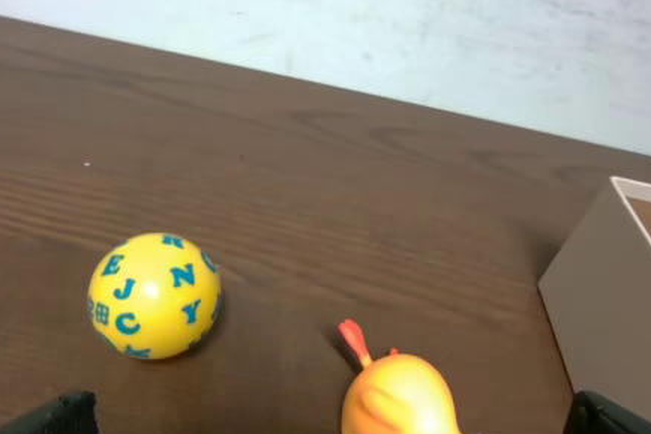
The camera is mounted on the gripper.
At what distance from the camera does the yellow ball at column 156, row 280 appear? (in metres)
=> 0.229 metres
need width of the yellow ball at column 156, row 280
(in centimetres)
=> 6.1 centimetres
